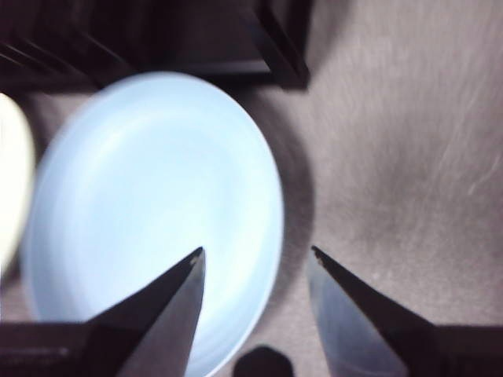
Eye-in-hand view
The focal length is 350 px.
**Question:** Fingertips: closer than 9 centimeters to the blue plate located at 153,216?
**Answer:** No

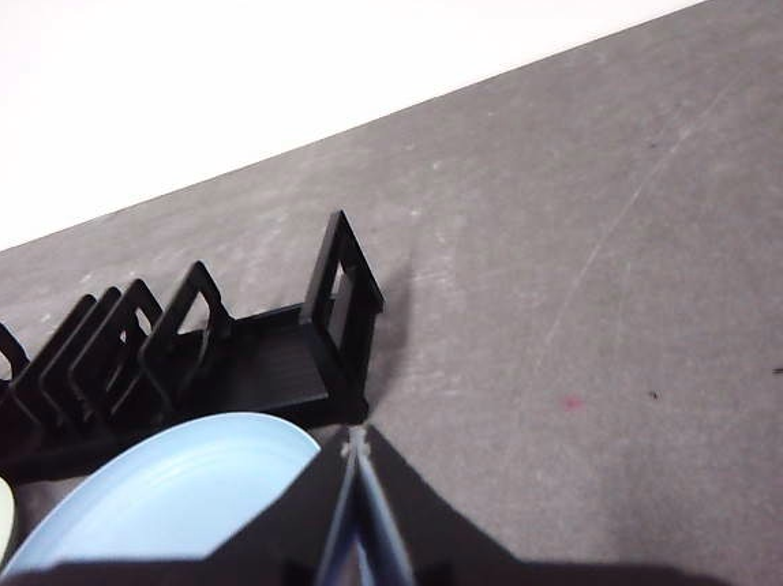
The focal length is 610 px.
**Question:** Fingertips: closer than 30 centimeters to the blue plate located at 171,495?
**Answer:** Yes

